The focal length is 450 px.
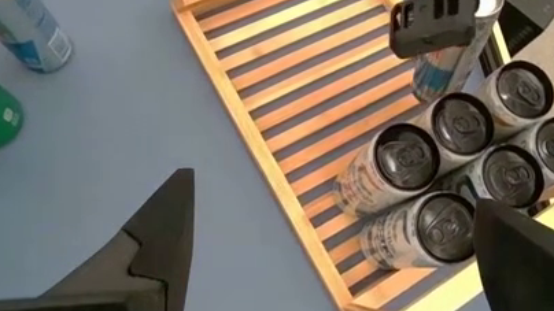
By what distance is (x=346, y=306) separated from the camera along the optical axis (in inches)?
17.07

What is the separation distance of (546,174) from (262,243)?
27.2cm

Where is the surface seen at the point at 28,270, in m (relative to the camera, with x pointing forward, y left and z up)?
(0.439, 0.228, -0.106)

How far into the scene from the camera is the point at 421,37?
0.894ft

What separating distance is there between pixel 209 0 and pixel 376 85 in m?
0.214

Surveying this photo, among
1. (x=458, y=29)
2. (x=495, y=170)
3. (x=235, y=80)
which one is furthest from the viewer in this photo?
(x=235, y=80)

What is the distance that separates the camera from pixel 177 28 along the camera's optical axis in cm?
51.7

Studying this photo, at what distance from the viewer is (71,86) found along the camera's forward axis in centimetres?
49.0

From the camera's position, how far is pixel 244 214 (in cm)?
46.7

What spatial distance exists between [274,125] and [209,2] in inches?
6.28

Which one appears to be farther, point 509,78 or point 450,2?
point 509,78

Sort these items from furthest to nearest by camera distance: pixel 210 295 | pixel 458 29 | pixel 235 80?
pixel 235 80, pixel 210 295, pixel 458 29

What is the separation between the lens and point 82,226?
1.487 ft

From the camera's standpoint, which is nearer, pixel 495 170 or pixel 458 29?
pixel 458 29

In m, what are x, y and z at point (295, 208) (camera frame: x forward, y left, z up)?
(0.457, -0.020, -0.054)

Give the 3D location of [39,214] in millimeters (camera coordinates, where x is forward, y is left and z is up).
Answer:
(453, 226, -56)

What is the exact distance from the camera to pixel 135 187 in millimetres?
467

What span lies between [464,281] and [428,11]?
0.185 meters

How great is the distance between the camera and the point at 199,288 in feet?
1.460

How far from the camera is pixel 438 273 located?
1.514ft

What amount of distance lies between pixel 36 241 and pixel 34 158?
0.082 m

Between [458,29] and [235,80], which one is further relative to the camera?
[235,80]
